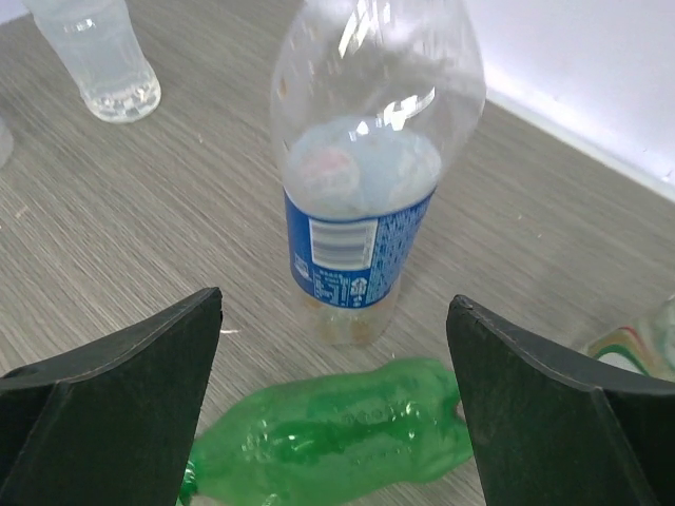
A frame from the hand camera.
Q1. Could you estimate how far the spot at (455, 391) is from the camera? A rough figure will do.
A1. 0.21 meters

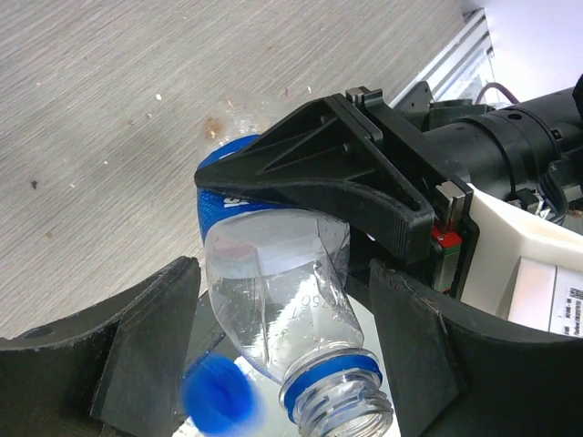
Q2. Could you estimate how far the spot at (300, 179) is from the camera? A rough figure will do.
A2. 0.15 meters

